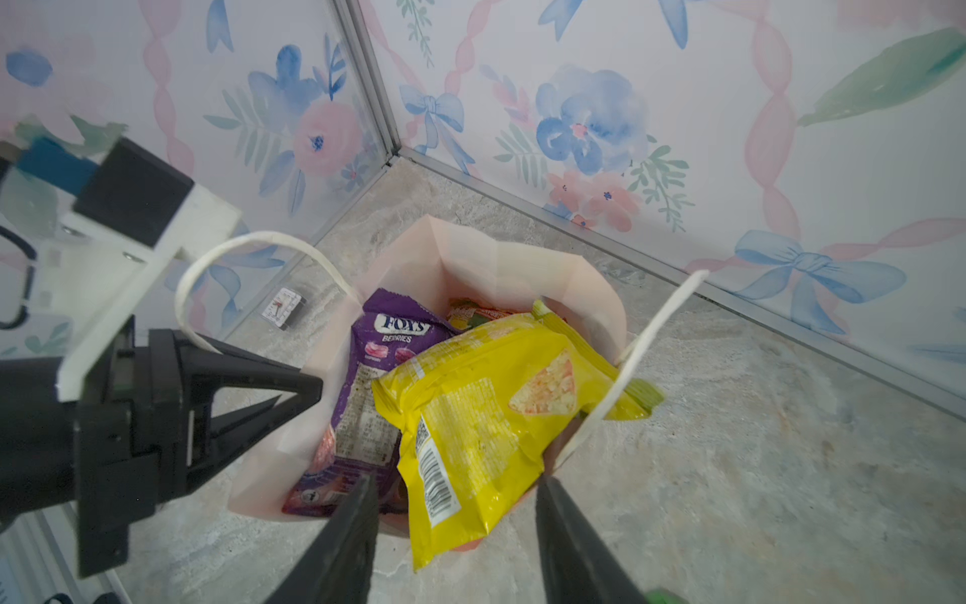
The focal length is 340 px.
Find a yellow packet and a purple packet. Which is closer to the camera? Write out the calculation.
Yellow packet: pixel (486, 418), depth ≈ 17.5 cm
Purple packet: pixel (373, 372), depth ≈ 24.5 cm
Comparison: 17.5 < 24.5
Closer: yellow packet
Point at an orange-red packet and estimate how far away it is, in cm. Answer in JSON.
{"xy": [473, 311], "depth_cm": 31.6}
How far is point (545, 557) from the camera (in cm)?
8.6
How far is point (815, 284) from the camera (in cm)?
40.9
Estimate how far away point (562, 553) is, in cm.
7.4
